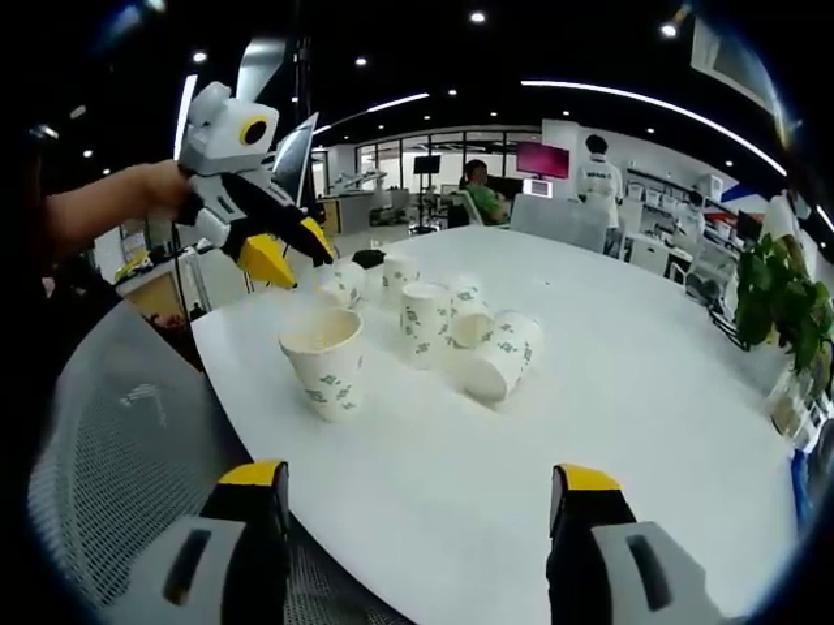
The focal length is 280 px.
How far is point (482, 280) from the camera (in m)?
0.561
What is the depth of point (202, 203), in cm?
13.9
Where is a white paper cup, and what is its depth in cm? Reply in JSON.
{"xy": [314, 357], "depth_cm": 19.5}
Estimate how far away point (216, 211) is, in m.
0.146
